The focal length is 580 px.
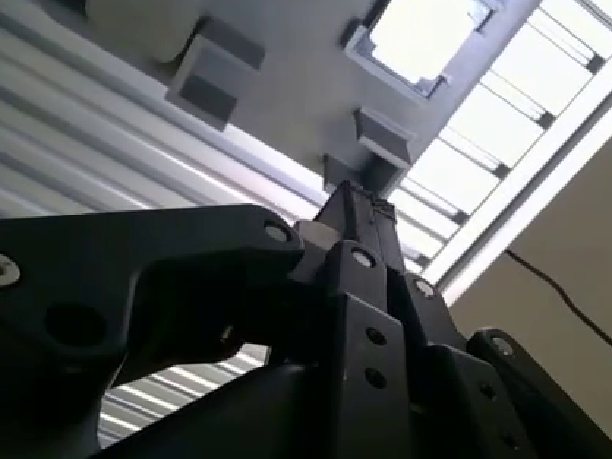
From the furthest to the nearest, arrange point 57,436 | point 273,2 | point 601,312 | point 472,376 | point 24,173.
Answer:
point 601,312 > point 24,173 > point 273,2 > point 472,376 > point 57,436

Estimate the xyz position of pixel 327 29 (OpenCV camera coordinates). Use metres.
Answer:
(0.011, -0.105, 0.306)

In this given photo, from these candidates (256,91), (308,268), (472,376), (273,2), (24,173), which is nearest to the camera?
(472,376)

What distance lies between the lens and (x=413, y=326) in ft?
0.352

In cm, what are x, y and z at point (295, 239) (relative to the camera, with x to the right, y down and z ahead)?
(-0.2, 0.2, 10.9)

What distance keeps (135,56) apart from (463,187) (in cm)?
20.6

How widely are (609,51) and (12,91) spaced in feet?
1.102

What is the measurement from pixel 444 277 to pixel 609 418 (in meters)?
1.574

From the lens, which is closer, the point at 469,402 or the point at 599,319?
the point at 469,402

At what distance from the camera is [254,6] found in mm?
302

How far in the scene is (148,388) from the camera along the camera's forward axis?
45.5 centimetres

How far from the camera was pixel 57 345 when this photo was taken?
6.6cm

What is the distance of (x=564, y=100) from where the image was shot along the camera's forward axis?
327 millimetres

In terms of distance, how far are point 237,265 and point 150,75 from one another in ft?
0.838

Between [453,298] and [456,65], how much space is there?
0.541ft

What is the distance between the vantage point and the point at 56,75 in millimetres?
331

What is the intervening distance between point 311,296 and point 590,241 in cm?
137.6

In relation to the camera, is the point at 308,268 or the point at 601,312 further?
the point at 601,312

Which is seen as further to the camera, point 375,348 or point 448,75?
point 448,75

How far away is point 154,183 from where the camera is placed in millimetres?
364

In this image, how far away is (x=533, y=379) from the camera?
0.105 m

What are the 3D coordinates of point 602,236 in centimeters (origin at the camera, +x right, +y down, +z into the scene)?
(68.9, 1.5, 130.4)

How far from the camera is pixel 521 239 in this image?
131.9cm
